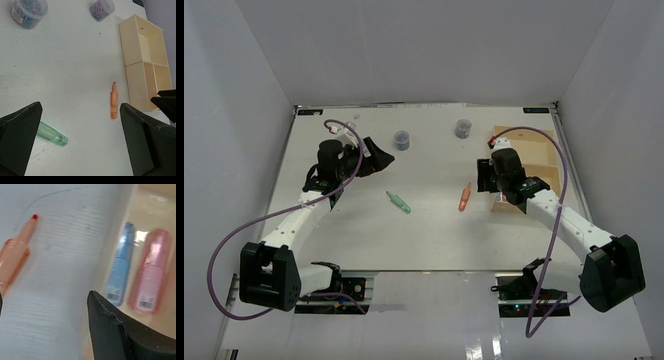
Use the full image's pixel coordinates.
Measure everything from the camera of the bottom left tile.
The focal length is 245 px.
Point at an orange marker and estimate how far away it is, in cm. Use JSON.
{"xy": [7, 261], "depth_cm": 25.0}
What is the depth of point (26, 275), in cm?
26.1
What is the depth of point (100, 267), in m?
0.248
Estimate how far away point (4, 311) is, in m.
0.265
